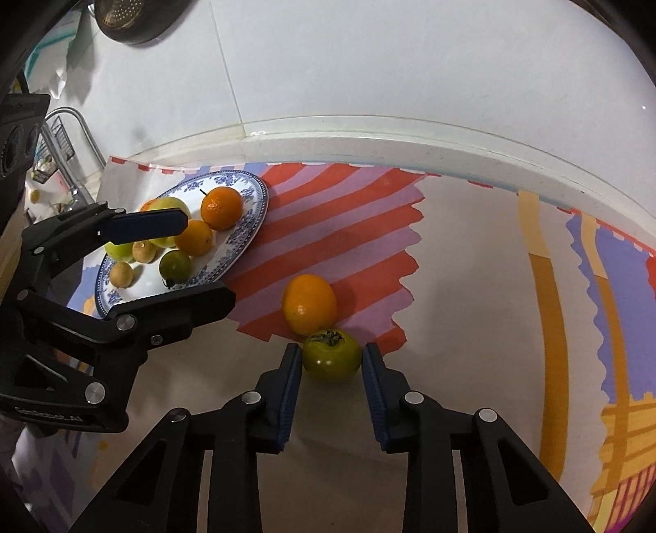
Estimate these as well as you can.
Is the patterned cloth near (471, 287) nearer the camera than the green tomato-like fruit near (332, 356) is?
A) Yes
B) No
B
point (417, 161) vs the orange near (310, 304), which is further away
A) the orange near (310, 304)
B) point (417, 161)
B
depth of point (324, 130)
A) 37.9 cm
B) 23.2 cm
C) 62.0 cm
B
Estimate the camera's range to point (272, 158).
A) 12.9 cm
B) 26.4 cm
B
How far does the camera sit from point (391, 273)?
A) 4.0 cm
B) 34.1 cm
C) 8.2 cm
D) 16.7 cm
D
Camera-to-point (429, 363) range?
A) 12.7 cm
B) 7.0 cm
A
hey which is further back, point (535, 320) or point (449, 125)
A) point (535, 320)
B) point (449, 125)
B
